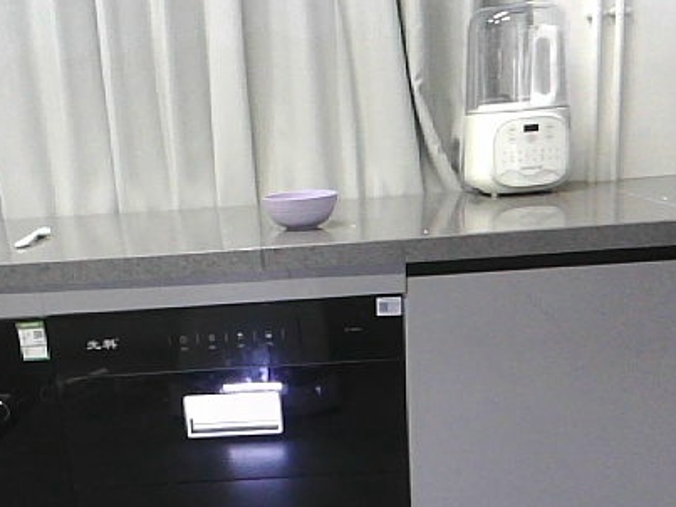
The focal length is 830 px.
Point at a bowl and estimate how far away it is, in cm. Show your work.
Position in the image: (299, 209)
Opposite edges: (265, 209), (331, 209)
Size in the image = 331 - 265 = 66 px
True size ≈ 11.3 cm
Depth = focal length × true size / size in the image = 830 × 11.3 / 66 = 142.1 cm
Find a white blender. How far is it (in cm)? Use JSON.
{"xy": [515, 128], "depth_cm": 164.2}
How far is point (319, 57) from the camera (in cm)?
182.5
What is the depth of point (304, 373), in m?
1.387
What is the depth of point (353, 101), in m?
1.864
